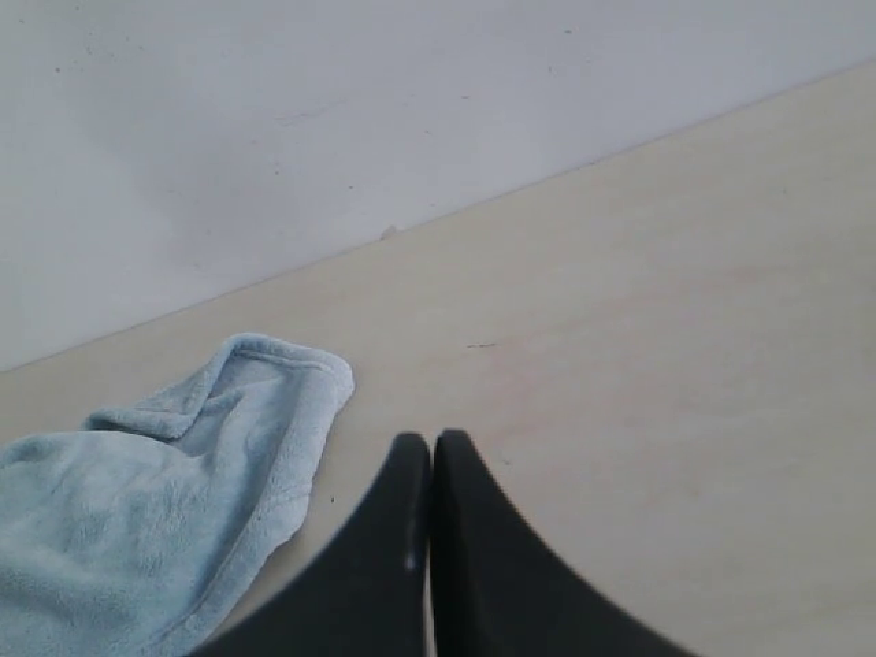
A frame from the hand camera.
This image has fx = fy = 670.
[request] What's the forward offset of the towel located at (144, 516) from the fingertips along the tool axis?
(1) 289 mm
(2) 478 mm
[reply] 1
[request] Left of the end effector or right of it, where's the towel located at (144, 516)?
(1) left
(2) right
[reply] 1
